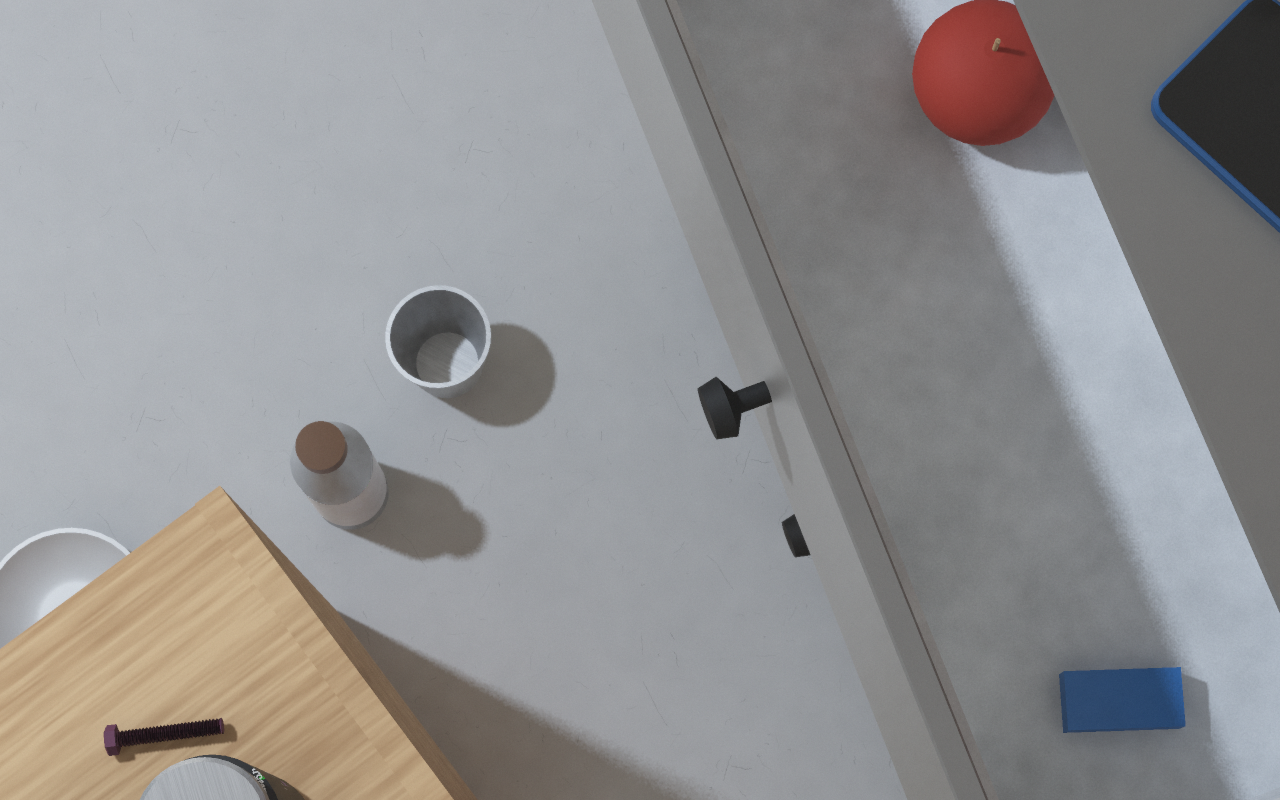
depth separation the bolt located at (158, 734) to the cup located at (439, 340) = 0.5 m
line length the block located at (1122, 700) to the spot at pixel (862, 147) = 0.3 m
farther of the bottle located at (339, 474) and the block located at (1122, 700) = the bottle
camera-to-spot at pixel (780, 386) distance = 1.0 m
